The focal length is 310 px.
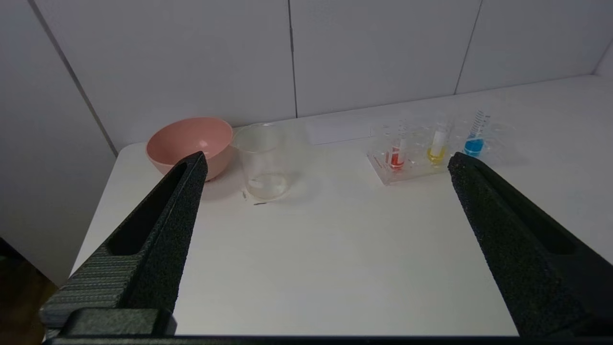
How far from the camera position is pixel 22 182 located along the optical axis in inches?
26.11

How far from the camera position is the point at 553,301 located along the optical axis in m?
0.068

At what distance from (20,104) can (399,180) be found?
2.264ft

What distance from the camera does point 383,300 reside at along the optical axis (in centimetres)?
37.7

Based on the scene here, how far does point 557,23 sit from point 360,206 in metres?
0.648

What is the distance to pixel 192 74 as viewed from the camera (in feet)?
1.970

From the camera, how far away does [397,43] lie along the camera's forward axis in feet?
2.119

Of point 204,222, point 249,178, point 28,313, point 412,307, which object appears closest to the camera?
point 412,307

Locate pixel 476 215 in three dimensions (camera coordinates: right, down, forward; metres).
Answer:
(0.057, 0.015, 0.101)

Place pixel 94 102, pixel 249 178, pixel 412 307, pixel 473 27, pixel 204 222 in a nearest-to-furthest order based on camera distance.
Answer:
pixel 412 307, pixel 204 222, pixel 249 178, pixel 94 102, pixel 473 27

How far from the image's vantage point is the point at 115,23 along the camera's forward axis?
1.680 ft

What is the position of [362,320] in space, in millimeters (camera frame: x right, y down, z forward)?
(69, 176, 360)

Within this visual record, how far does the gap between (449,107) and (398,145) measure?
0.744ft

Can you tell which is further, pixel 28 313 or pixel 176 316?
pixel 28 313

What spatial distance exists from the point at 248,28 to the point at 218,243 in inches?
15.19

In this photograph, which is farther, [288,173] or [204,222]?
[288,173]

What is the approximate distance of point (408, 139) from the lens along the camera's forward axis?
59.7cm

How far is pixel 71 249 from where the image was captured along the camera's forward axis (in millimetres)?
834

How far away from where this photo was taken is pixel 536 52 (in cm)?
72.9

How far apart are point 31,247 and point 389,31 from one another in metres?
1.018

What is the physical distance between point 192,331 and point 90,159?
0.498 metres

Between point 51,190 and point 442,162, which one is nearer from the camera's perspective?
point 442,162

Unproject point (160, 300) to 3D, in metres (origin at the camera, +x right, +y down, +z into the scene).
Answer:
(-0.037, 0.034, 0.080)
